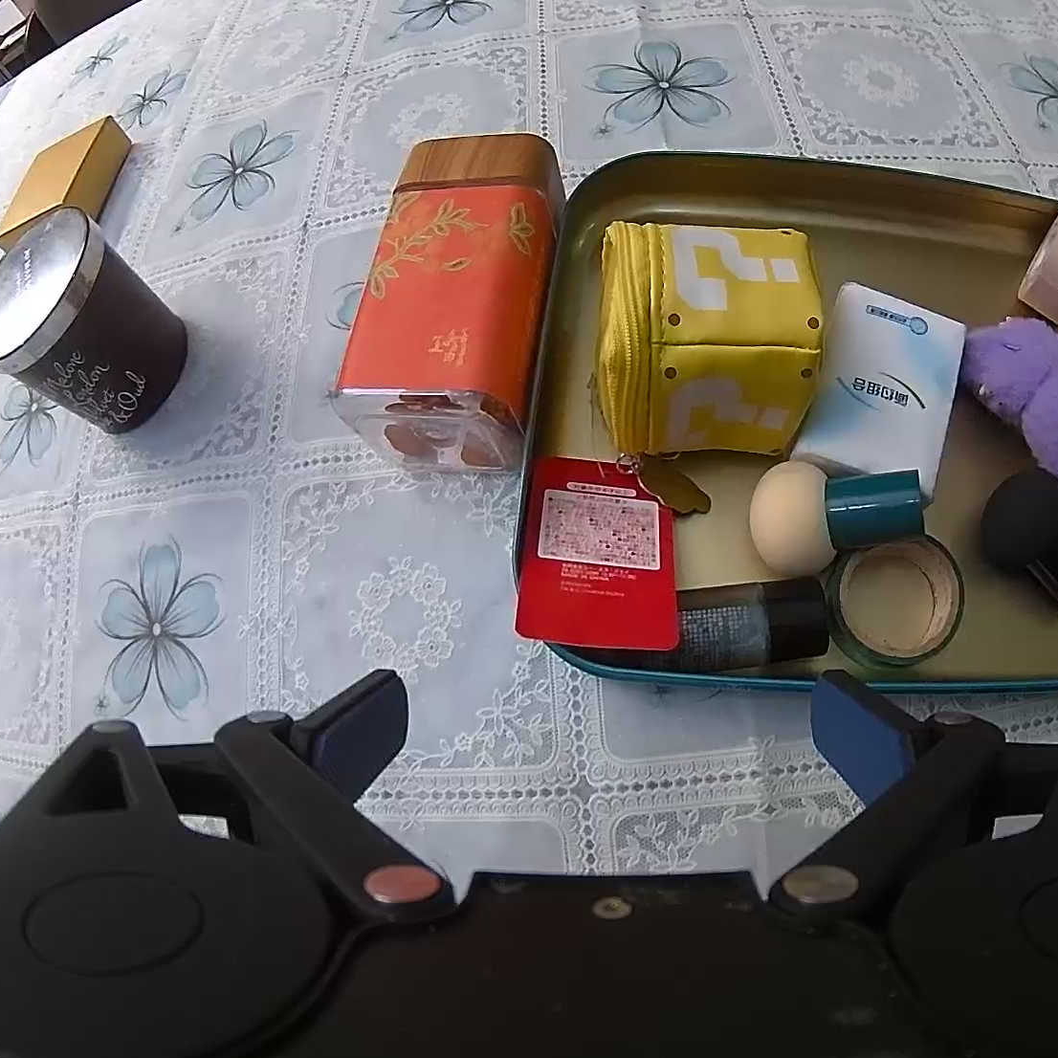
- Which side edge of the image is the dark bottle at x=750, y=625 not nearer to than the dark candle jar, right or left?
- left
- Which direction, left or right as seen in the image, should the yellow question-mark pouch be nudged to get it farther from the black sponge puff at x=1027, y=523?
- left
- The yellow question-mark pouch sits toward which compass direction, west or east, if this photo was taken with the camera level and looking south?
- west
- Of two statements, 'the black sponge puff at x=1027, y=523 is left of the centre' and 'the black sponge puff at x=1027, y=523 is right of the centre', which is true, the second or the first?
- the second
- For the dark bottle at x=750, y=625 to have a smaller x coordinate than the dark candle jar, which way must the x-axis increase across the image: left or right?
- left
